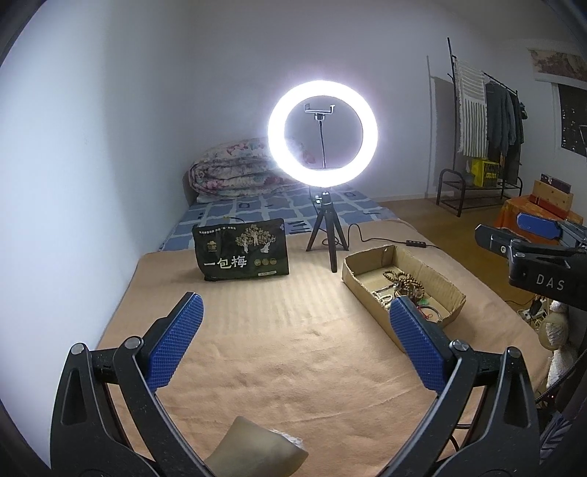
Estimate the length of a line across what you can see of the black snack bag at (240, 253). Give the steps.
True size ≈ 14.2 cm
Edges: (238, 223), (242, 278)
Size in pixels = √((242 - 238)² + (278 - 223)²) = 55 px
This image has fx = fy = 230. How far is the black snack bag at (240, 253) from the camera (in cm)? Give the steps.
Distance from the camera = focal length × true size / size in pixels = 230 × 14.2 / 55 = 59.4 cm
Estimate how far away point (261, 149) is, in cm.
120.3
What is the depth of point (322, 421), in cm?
23.6
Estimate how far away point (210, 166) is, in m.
1.171
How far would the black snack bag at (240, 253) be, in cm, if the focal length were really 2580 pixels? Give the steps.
Distance from the camera = focal length × true size / size in pixels = 2580 × 14.2 / 55 = 666.1 cm
